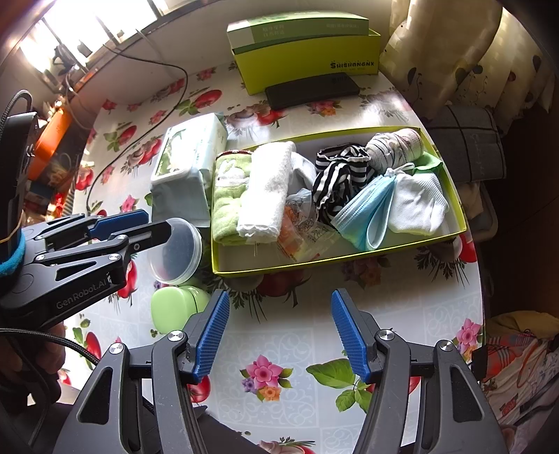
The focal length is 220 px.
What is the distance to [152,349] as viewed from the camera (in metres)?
0.069

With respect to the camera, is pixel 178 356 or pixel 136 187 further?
pixel 136 187

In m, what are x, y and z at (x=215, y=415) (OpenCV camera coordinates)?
(-0.080, 0.222, 0.191)

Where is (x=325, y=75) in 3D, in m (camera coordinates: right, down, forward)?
(0.089, -0.309, 0.318)

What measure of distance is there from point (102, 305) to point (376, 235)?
434 millimetres

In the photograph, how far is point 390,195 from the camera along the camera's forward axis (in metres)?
0.194

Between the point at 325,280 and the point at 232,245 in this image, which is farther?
the point at 232,245

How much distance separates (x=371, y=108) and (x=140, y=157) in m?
0.452

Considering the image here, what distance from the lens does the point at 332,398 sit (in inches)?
7.04

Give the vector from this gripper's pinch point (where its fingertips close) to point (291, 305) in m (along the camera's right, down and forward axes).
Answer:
(0.013, 0.036, 0.091)

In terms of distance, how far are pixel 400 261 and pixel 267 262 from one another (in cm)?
15.0

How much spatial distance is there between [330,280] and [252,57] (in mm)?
368

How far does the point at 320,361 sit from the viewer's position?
0.641 ft

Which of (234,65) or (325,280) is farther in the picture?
(234,65)

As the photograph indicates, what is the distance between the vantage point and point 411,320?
0.188 metres

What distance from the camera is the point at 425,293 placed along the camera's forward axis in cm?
19.3

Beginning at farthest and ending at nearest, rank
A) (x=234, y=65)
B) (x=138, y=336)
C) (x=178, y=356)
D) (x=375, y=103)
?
1. (x=234, y=65)
2. (x=375, y=103)
3. (x=138, y=336)
4. (x=178, y=356)

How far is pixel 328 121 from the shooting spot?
0.289 metres

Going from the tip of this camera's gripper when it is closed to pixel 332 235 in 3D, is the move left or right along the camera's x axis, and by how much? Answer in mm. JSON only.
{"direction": "right", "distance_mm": 53}

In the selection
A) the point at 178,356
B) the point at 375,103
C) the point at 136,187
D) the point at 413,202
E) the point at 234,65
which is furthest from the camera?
the point at 234,65

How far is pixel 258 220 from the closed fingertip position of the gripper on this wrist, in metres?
0.072

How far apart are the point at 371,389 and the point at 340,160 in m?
0.250

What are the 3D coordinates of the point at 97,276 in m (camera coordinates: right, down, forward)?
(-0.092, 0.020, 0.079)

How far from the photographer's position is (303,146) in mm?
252

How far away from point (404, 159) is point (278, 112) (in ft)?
0.711

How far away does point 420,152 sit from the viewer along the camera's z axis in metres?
0.211

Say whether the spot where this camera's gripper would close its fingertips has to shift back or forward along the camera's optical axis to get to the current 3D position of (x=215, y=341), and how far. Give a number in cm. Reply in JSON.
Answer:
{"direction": "back", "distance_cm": 4.1}
